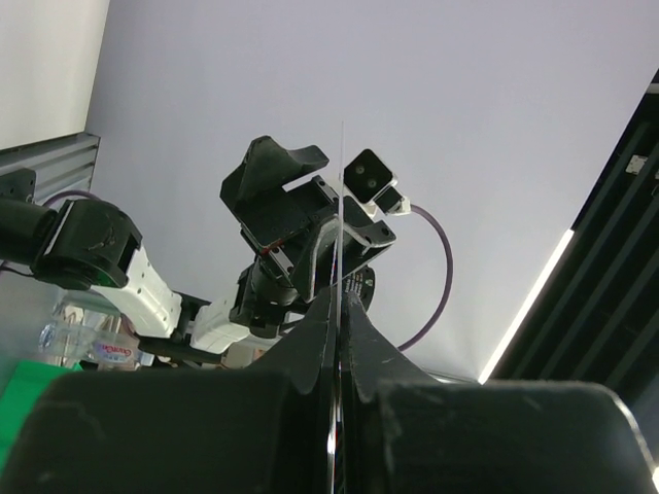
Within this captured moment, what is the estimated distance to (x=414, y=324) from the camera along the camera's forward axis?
904mm

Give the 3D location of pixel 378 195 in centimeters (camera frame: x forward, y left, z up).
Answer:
(38.2, -4.1, 5.0)

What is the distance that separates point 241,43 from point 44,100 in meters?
0.308

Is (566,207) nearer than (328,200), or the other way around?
(328,200)

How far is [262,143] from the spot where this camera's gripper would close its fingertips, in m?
0.143

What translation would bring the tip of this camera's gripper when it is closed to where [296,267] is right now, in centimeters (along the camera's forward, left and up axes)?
(13.3, 2.8, 0.6)

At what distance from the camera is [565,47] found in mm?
695

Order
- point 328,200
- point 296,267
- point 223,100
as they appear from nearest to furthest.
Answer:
point 296,267 < point 328,200 < point 223,100

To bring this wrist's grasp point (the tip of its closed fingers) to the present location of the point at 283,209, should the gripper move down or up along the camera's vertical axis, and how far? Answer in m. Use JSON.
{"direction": "up", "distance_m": 0.050}

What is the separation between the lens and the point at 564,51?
0.698m

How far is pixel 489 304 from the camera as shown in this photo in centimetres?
91.0

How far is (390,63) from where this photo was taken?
688mm

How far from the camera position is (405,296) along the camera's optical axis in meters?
0.873

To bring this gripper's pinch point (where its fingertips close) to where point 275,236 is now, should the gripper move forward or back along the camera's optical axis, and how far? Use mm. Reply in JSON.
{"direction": "forward", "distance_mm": 166}

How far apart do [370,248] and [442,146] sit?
19.05 inches

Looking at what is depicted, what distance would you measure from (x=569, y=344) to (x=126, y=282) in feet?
7.122

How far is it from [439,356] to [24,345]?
812 mm

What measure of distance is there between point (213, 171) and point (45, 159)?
0.265 metres

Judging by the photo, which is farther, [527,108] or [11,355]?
[527,108]

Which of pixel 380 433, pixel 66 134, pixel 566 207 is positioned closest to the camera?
pixel 380 433

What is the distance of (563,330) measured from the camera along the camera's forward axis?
2.033m

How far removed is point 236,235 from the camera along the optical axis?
0.784 metres

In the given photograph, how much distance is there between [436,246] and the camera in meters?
0.831

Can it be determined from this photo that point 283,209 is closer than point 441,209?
Yes

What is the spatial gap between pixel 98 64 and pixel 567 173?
86.4cm

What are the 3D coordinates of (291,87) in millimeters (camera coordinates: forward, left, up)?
(689, 74, 275)

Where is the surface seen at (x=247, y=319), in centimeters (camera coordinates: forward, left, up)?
(44.4, 9.6, -7.9)
